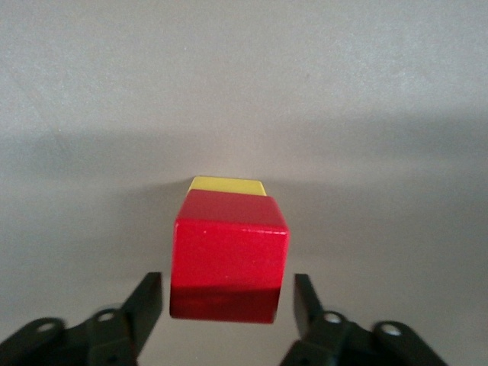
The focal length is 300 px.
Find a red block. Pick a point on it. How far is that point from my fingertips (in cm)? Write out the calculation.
Where the fingertips would meet: at (227, 298), depth: about 16.4 cm
Red block: at (231, 235), depth: about 13.0 cm
Ahead = object depth - fingertip depth = 13.0 - 16.4 = -3.4 cm
Right of the fingertips: about 0.4 cm
Down from the fingertips: about -4.0 cm
Total distance = sqrt(ahead^2 + right^2 + down^2) = sqrt((-3.4)^2 + 0.4^2 + (-4.0)^2) = 5.3 cm
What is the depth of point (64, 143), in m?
0.212
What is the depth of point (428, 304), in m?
0.256
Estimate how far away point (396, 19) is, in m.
0.198
